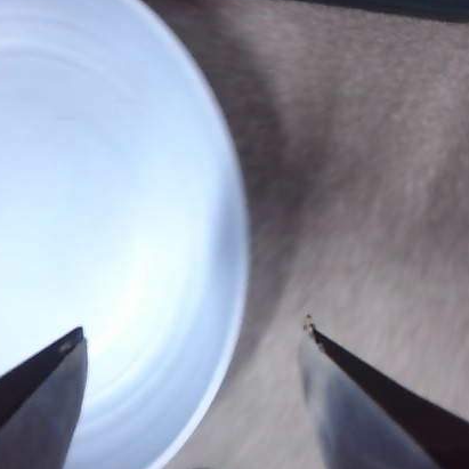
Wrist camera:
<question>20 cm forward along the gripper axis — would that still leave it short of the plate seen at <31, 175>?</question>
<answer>no</answer>
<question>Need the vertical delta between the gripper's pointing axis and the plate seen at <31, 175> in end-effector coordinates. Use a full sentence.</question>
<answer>On the wrist cam picture, the plate seen at <31, 175> is away from where the fingers aim, vertically, by 2.4 cm up.</answer>
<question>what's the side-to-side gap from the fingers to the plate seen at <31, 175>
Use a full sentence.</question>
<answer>The lateral move that lines the hand up with the plate seen at <31, 175> is 6.4 cm to the left.</answer>
